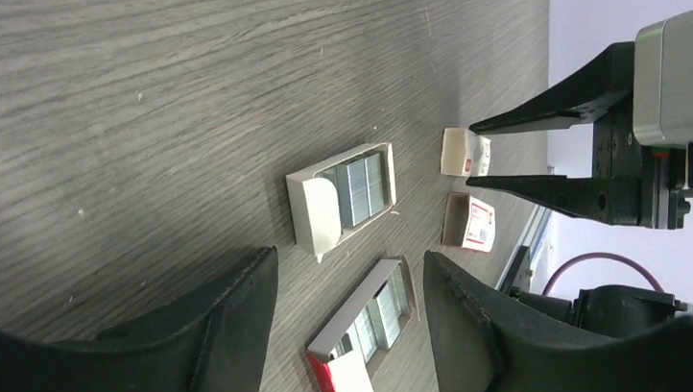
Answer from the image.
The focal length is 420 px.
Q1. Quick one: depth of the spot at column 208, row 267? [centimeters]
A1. 13.1 cm or so.

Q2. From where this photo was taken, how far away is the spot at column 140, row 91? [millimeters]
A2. The spot at column 140, row 91 sits about 110 mm away.

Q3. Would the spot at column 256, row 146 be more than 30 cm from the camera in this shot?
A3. nope

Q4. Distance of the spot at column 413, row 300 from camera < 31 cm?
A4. yep

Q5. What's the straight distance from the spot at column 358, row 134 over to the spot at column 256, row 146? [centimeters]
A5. Approximately 6.4 cm.

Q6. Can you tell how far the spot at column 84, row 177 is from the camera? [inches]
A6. Roughly 3.9 in from the viewpoint.

